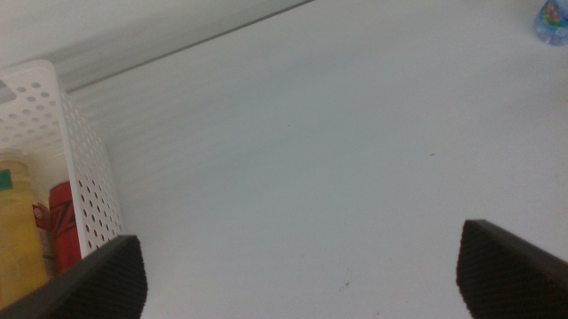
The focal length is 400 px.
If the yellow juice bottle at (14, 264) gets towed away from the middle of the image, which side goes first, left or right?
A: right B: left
B
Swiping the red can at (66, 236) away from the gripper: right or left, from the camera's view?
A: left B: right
A
